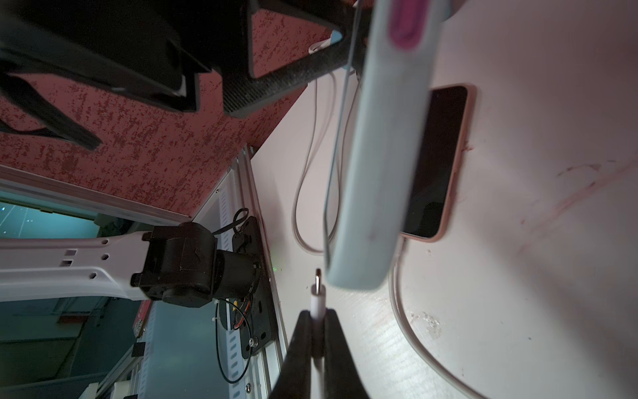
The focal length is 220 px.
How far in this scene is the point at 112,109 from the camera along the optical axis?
423 millimetres

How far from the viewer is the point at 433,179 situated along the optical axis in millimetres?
209

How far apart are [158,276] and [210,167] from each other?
0.38 meters

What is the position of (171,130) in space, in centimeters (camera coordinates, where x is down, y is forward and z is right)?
(-13.0, 48.5, -31.1)

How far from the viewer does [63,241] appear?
23.8 cm

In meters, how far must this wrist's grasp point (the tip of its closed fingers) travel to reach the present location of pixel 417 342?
0.14

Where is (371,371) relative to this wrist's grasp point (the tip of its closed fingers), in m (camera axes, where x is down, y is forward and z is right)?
(0.100, 0.110, 0.051)

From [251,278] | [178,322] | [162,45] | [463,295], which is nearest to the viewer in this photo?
[162,45]

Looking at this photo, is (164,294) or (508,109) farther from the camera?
(164,294)

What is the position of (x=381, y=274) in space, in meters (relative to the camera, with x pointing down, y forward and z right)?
(0.013, 0.039, 0.012)

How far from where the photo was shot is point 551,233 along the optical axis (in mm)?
154

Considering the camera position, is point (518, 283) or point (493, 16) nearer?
point (518, 283)

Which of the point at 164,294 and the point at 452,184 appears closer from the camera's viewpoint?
the point at 452,184

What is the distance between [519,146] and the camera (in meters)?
0.18

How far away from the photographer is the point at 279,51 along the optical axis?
452 millimetres

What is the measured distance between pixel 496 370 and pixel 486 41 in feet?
0.89

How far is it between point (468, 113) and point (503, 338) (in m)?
0.17

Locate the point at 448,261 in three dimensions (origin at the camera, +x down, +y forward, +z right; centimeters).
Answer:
(5.2, 19.0, 11.4)

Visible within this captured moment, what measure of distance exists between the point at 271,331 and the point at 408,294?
0.19m

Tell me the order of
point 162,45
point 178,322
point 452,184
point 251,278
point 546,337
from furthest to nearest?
point 178,322
point 251,278
point 452,184
point 546,337
point 162,45

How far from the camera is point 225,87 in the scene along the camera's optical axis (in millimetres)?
111

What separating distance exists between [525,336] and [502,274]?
3.7cm

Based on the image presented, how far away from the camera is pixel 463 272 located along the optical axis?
181mm

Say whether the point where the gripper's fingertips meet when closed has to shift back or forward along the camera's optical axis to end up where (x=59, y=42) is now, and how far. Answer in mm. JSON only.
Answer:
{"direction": "back", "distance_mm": 54}

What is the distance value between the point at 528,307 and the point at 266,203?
0.35 m

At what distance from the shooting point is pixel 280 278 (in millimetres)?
325

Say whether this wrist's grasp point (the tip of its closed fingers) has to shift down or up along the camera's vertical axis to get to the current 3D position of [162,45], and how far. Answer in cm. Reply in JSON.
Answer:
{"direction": "up", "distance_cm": 9.4}
